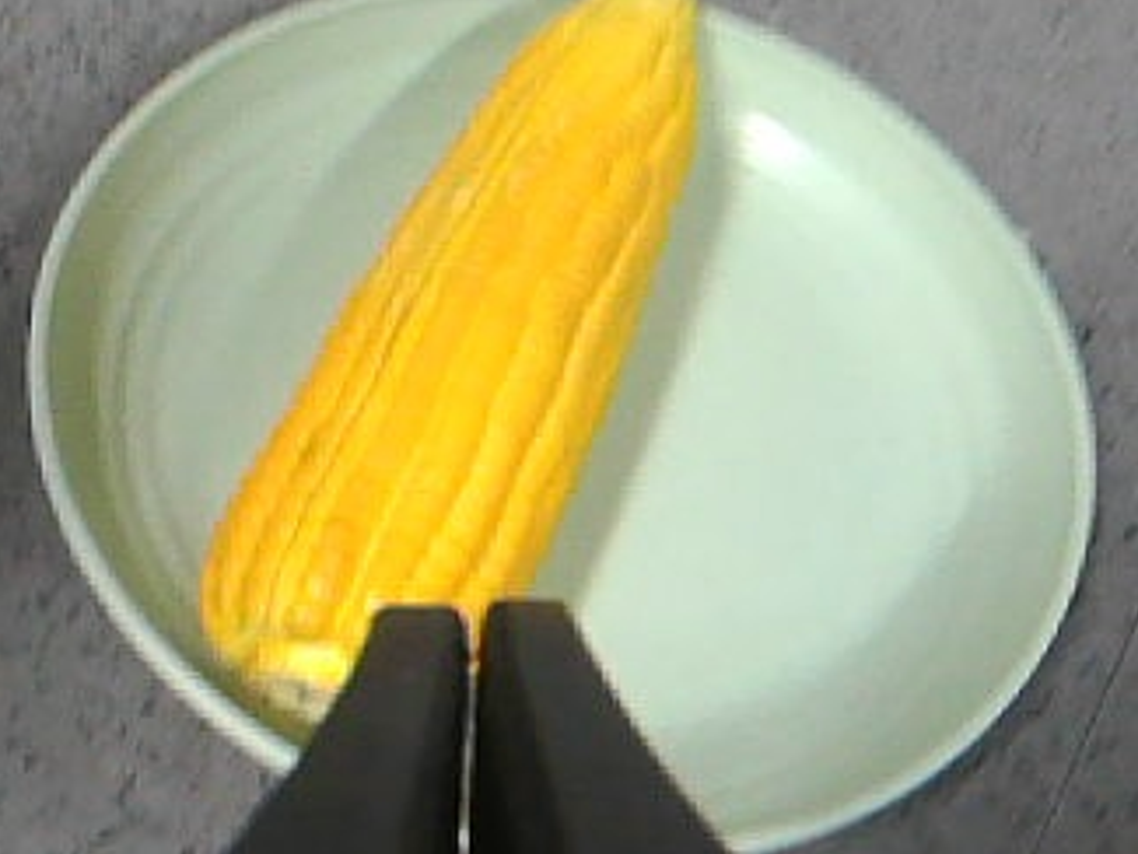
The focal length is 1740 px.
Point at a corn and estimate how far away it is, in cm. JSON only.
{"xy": [414, 474], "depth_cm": 27.9}
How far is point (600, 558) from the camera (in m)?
0.320
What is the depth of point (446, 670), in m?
0.110
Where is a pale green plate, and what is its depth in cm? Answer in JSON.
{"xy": [817, 554], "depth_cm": 32.6}
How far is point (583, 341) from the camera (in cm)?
30.4
